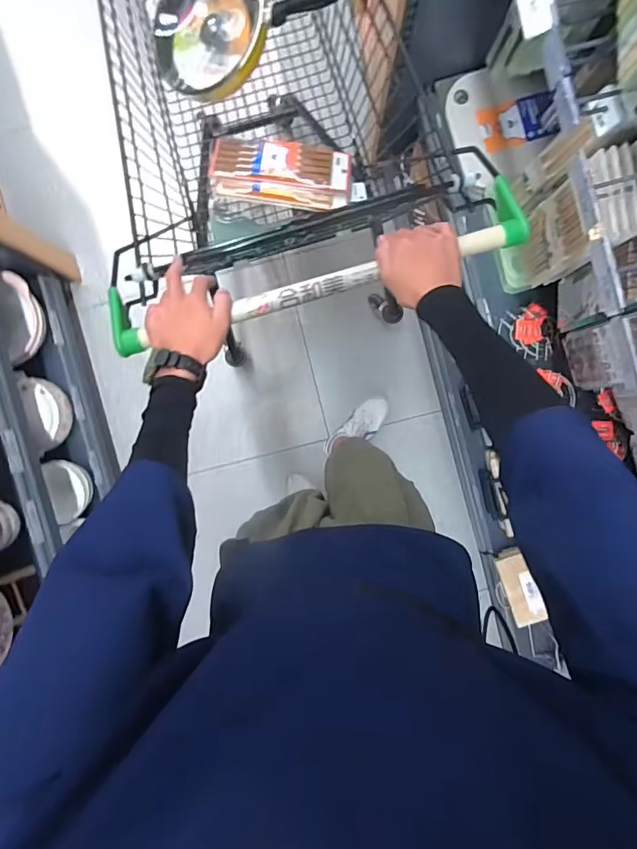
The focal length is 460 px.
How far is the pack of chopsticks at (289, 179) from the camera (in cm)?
105.7
